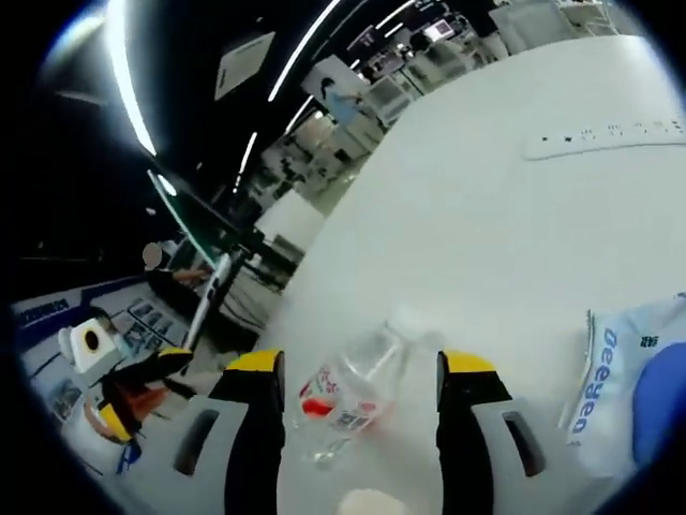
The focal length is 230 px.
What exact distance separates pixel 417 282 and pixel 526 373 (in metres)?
0.14

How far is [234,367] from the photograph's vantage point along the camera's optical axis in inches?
3.10

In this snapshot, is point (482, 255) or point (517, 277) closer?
point (517, 277)

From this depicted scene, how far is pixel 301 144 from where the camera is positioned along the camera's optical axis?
452.2 cm

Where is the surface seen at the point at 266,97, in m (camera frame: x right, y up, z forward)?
(-1.968, 3.371, 3.861)

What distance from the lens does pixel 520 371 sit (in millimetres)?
98

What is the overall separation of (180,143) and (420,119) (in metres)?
3.90

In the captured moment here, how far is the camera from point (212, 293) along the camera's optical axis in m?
0.35

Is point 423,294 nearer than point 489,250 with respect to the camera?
No

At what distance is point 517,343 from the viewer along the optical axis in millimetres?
112

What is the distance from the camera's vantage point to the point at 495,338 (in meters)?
0.13

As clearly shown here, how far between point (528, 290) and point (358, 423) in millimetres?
159

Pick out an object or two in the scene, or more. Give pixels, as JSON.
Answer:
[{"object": "blue-printed plastic packet", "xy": [632, 376]}, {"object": "paper cup", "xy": [371, 503]}, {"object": "water bottle", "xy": [351, 393]}]

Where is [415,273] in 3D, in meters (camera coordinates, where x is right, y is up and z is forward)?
(0.062, -0.023, 0.230)

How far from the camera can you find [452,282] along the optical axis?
0.612 feet

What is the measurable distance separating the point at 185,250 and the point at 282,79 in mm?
4043

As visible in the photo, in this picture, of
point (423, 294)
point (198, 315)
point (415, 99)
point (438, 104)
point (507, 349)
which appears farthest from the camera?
point (415, 99)

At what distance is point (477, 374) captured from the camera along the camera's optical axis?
0.236ft
